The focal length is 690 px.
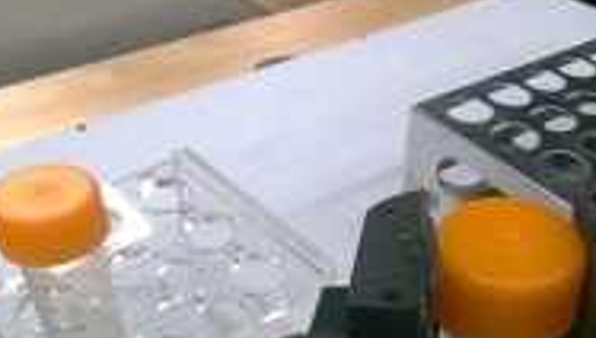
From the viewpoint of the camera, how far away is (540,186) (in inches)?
9.01

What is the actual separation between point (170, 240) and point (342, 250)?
116mm

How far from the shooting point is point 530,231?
102 millimetres

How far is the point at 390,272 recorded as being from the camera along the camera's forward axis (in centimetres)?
8.3

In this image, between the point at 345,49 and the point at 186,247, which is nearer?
the point at 186,247

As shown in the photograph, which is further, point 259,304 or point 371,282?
point 259,304

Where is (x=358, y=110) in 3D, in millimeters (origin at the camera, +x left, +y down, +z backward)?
(-37, -34, -414)

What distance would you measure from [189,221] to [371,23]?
1.246 ft

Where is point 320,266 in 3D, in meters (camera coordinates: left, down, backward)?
(-0.007, 0.028, -0.200)

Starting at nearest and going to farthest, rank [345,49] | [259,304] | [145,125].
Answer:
[259,304] → [145,125] → [345,49]

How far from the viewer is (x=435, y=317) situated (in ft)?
0.32

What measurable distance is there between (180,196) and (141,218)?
0.049 feet

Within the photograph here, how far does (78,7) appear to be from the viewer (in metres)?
2.26

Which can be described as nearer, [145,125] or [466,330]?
[466,330]

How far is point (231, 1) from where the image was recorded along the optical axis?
2329 mm

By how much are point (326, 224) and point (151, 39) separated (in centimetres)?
183.4

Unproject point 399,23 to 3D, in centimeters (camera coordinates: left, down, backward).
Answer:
(-8.3, -11.6, -56.6)

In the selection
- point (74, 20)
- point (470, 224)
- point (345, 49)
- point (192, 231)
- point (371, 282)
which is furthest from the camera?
point (74, 20)

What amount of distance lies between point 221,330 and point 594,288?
0.12 meters

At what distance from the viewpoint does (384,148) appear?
1.248 ft

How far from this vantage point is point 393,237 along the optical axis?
9.4cm

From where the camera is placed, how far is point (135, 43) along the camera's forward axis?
2.06 meters

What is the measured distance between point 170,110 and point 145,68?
9.5 centimetres
